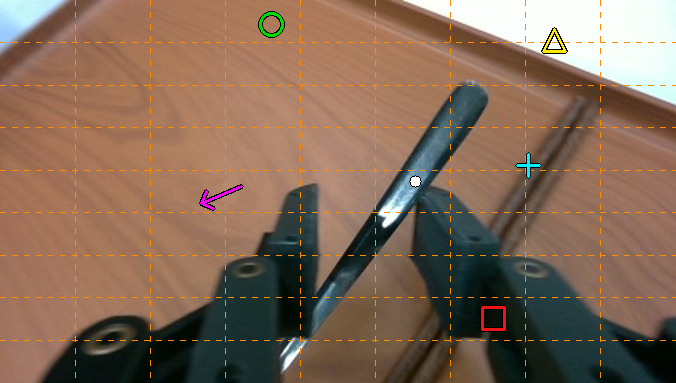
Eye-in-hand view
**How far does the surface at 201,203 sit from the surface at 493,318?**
around 13.4 cm

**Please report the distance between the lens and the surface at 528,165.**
around 14.1 cm

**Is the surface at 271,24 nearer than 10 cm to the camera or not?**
no

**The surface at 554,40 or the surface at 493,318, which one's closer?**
the surface at 493,318

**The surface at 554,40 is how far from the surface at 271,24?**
around 15.1 cm

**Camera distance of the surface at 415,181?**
around 8.7 cm

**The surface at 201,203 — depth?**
around 16.2 cm

